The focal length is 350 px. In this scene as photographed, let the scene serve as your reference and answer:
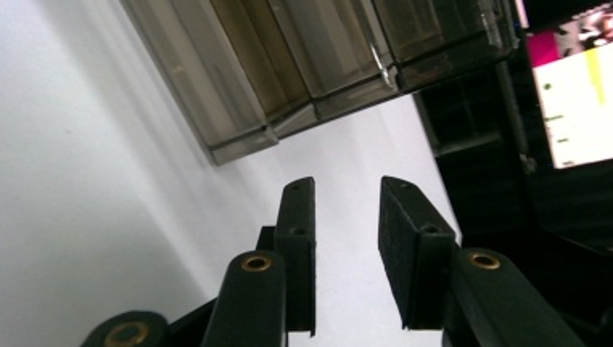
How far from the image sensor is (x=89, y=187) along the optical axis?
0.098 metres

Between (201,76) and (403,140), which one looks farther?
(403,140)

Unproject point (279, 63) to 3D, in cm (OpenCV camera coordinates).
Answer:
(-1.0, -4.1, 13.3)

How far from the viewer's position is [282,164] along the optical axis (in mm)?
172

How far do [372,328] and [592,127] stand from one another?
141.4cm

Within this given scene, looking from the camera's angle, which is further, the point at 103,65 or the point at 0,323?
the point at 103,65

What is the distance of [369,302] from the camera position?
0.219 m

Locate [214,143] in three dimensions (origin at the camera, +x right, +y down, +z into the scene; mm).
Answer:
(-35, -11, 137)

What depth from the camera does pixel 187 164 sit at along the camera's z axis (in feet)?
0.415

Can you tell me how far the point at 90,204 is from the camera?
9.8cm

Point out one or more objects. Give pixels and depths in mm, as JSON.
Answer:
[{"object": "box", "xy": [300, 61], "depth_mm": 130}, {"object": "lit monitor", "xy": [592, 77], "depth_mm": 1138}]

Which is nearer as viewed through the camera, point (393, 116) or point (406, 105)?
point (393, 116)

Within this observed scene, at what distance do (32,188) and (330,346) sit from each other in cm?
14.5

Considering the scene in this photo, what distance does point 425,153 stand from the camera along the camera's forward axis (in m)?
0.427

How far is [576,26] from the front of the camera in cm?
109.4

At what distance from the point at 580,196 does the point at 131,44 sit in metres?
1.764

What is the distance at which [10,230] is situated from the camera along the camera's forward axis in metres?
0.082
